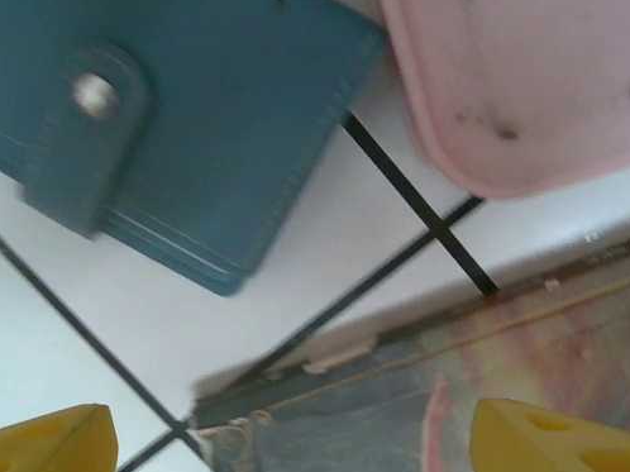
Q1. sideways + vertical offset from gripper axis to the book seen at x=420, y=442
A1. 1.5 in right / 1.7 in down

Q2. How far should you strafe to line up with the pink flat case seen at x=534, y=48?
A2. 2.2 in right

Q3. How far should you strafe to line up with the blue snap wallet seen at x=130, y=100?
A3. 1.4 in left

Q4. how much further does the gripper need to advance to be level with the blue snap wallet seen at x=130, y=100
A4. roughly 1.9 in

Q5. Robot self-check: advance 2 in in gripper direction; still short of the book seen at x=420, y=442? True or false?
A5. false

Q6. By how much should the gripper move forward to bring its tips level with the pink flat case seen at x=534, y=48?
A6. roughly 2.1 in

